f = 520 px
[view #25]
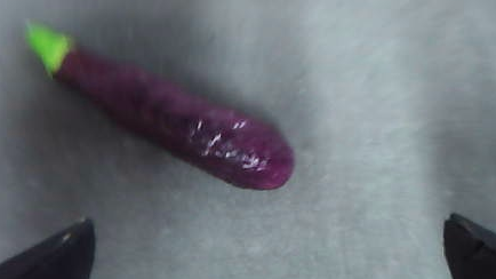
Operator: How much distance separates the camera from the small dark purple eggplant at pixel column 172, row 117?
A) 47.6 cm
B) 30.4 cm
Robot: B
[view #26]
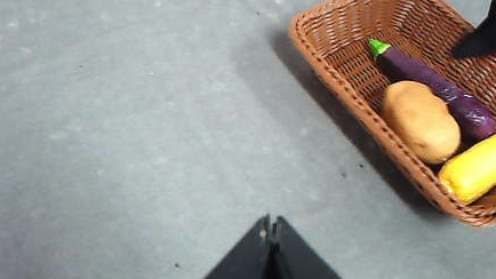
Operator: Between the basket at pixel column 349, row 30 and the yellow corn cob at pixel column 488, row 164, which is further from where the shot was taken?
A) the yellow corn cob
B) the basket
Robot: B
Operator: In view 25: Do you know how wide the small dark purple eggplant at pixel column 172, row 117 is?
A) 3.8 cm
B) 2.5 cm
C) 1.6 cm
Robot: A
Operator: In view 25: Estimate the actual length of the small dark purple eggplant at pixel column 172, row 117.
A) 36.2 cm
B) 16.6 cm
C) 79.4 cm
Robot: B
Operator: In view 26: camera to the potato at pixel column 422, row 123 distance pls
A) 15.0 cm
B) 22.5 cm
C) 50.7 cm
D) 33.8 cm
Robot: C
